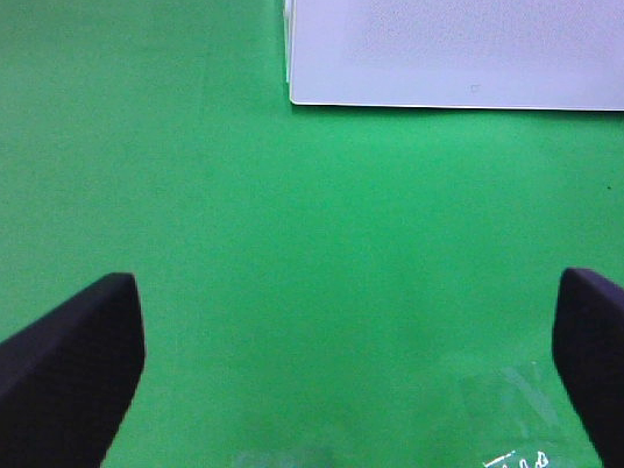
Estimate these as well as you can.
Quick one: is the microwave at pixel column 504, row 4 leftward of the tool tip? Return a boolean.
false
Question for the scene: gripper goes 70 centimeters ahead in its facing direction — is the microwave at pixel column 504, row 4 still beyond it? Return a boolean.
false
